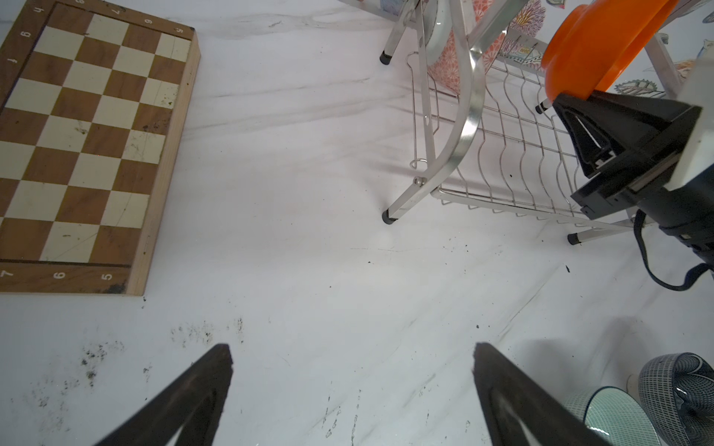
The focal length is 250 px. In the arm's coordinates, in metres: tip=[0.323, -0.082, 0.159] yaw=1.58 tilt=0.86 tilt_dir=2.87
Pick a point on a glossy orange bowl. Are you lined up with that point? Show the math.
Glossy orange bowl: pixel (606, 31)
Spot straight below the gripper: (303, 333)
Gap right in the image ≈ 0.197 m
Gap up in the image ≈ 0.207 m
Image right, in the arm's axes = (cos(yaw), sin(yaw)) = (cos(1.58), sin(1.58)) = (-0.009, 1.000)
Image up, in the arm's axes = (-sin(yaw), cos(yaw)) = (-1.000, -0.009)
Move = gap right × image right + gap up × image up = 0.197 × (-0.009, 1.000) + 0.207 × (-1.000, -0.009) = (-0.209, 0.195) m
New position = tip + move = (0.323, -0.082) + (-0.209, 0.195) = (0.114, 0.113) m
Length of the move = √((-0.209)² + 0.195²) = 0.286 m
Lined up (within 0.02 m)? 0.286 ≥ 0.02, so no
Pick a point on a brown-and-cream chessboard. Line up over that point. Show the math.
Brown-and-cream chessboard: pixel (100, 64)
Spot straight below the gripper: (303, 333)
Gap right in the image ≈ -0.188 m
Gap up in the image ≈ 0.203 m
Image right, in the arm's axes = (cos(yaw), sin(yaw)) = (cos(1.58), sin(1.58)) = (-0.009, 1.000)
Image up, in the arm's axes = (-sin(yaw), cos(yaw)) = (-1.000, -0.009)
Move = gap right × image right + gap up × image up = -0.188 × (-0.009, 1.000) + 0.203 × (-1.000, -0.009) = (-0.201, -0.190) m
New position = tip + move = (0.323, -0.082) + (-0.201, -0.190) = (0.122, -0.272) m
Length of the move = √((-0.201)² + (-0.190)²) = 0.277 m
Already lined up (within 0.02 m)? 0.277 ≥ 0.02, so no
